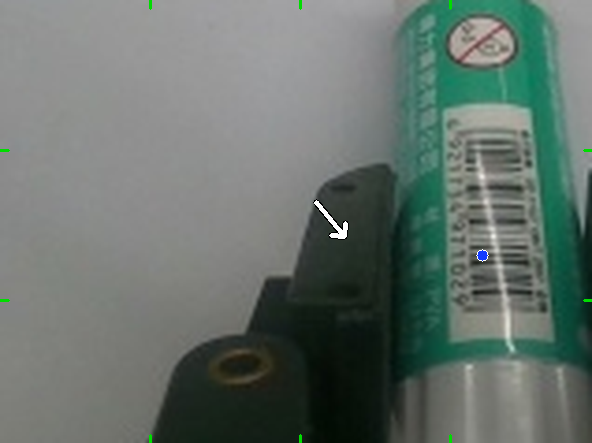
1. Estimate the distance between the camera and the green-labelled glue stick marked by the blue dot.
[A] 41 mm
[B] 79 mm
B
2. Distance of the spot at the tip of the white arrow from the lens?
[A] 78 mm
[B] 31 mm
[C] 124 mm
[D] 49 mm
A
